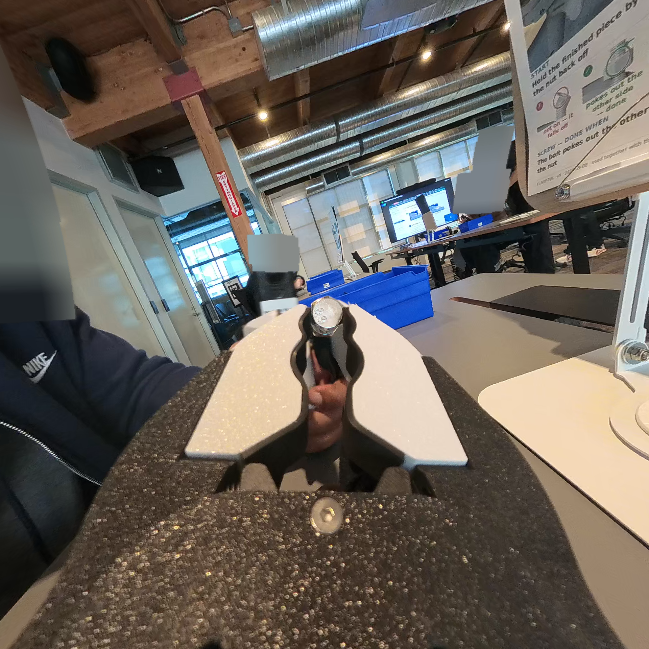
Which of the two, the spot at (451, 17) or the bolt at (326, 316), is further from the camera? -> The spot at (451, 17) is further.
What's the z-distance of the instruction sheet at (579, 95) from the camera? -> Roughly 0.7 feet.
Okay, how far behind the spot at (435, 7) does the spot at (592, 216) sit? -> Estimated 2.3 feet.
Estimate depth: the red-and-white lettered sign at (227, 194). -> The camera is 9.4 feet from the red-and-white lettered sign at (227, 194).
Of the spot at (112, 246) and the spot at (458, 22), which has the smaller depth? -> Should be the spot at (112, 246).
